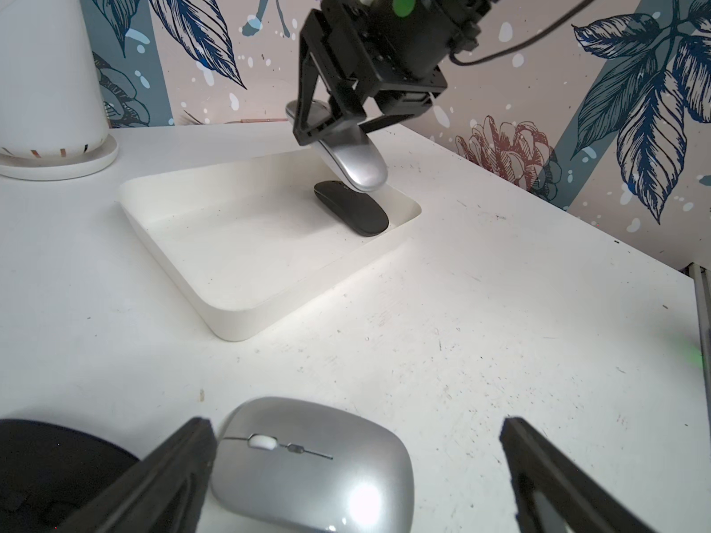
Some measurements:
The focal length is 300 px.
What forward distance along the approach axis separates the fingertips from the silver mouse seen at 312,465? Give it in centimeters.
3.2

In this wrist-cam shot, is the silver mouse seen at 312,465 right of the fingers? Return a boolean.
False

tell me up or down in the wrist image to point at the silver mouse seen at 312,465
down

